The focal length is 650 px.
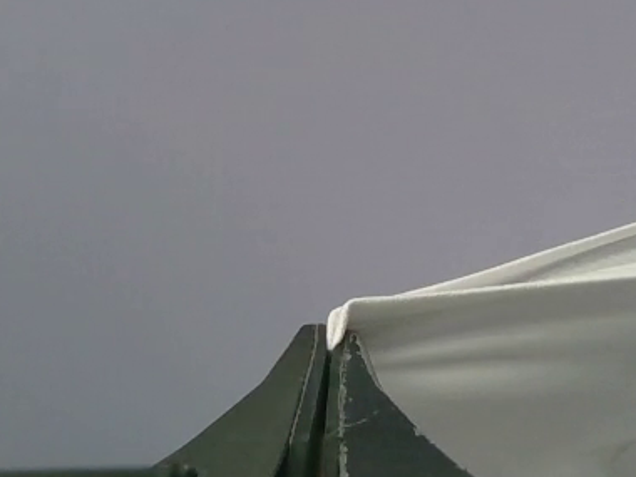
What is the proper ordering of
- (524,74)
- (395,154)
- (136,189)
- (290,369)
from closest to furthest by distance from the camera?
(290,369) < (524,74) < (395,154) < (136,189)

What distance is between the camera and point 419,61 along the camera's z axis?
41.9 centimetres

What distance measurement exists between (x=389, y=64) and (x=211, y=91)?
0.120 metres

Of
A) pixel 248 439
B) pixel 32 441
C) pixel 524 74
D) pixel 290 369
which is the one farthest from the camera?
pixel 32 441

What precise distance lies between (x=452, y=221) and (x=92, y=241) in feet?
0.883

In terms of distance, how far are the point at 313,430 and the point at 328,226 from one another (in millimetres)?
389

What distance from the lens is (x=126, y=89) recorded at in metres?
0.449

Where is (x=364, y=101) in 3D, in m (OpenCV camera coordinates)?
(0.031, -0.092, 0.435)

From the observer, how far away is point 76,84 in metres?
0.451

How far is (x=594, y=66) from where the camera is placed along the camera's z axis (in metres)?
0.405

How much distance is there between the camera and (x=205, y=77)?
0.440 m

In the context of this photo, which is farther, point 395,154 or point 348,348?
point 395,154

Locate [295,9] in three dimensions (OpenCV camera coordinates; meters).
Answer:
(-0.014, -0.146, 0.415)

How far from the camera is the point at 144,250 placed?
50.6cm

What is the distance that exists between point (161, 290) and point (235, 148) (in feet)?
0.448

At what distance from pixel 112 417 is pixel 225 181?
24.8 cm

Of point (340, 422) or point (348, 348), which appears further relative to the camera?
point (348, 348)

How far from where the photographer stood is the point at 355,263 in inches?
19.20

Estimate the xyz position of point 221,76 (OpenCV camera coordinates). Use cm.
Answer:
(-6.3, -10.8, 43.9)

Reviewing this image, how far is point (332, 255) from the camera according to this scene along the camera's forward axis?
1.598 feet

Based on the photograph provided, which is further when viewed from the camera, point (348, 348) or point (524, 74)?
point (524, 74)

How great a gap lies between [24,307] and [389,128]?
32.1 cm

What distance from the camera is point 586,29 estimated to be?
1.301 feet
